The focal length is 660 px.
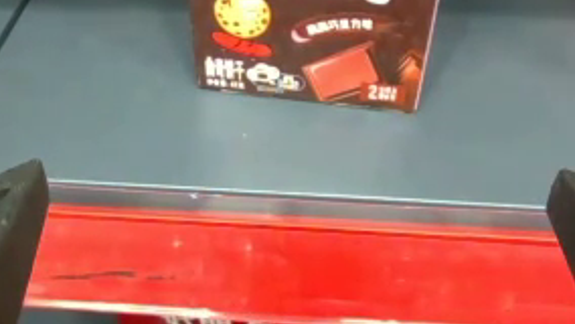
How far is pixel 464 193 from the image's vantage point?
234 mm

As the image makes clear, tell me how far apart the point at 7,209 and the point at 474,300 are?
17.3 cm

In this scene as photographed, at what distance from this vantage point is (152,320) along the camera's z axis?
1.873 feet

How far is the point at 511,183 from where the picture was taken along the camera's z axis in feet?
0.781

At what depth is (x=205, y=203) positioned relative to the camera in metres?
0.236

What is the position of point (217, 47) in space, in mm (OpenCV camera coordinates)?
(-29, -45, 266)

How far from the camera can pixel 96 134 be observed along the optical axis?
10.20 inches

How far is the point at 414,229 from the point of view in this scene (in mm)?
226

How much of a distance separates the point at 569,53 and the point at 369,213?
5.18 inches

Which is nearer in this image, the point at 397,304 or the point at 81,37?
the point at 397,304

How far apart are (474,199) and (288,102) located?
8.6 centimetres

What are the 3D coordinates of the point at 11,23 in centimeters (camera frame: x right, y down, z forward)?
(-13.5, -6.7, 32.0)

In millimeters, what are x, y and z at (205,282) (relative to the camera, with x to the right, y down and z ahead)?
(-30, 44, 235)

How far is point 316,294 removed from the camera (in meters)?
0.233

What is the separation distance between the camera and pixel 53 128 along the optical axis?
0.857 feet

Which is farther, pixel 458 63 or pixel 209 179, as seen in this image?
pixel 458 63

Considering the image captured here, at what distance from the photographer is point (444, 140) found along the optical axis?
0.836 ft

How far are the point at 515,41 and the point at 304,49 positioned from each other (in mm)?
106

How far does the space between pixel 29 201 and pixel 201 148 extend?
14.4cm

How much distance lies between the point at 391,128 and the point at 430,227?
4.8 centimetres
